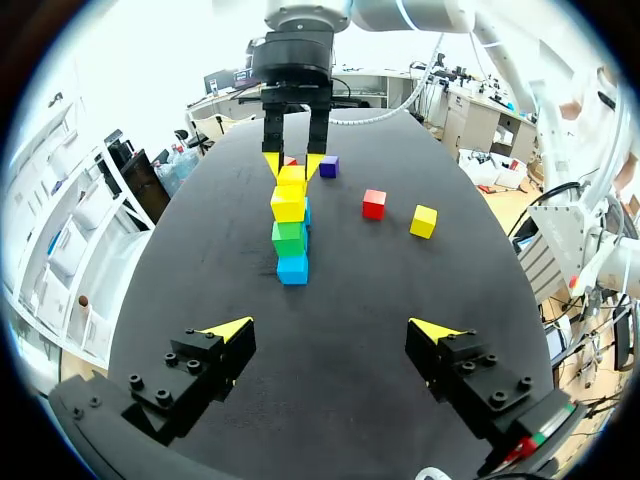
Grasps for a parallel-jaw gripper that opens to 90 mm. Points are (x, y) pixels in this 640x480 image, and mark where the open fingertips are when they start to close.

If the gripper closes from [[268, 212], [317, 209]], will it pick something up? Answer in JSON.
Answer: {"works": true}

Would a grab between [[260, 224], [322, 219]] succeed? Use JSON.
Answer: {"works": true}

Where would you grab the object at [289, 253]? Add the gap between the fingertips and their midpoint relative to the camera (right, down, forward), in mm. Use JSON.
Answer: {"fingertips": [[267, 220], [316, 215]], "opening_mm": 57, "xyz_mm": [-44, -31, 236]}

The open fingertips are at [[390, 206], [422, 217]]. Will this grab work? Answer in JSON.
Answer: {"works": false, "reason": "finger_hits_object"}

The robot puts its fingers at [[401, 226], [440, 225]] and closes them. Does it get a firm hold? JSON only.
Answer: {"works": true}

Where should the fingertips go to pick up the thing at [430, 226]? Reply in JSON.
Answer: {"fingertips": [[405, 220], [438, 231]]}

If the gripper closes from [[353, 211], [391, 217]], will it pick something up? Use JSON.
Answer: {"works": true}

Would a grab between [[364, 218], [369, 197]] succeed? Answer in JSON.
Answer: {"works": true}

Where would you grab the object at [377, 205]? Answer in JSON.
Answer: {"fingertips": [[357, 205], [389, 211]]}

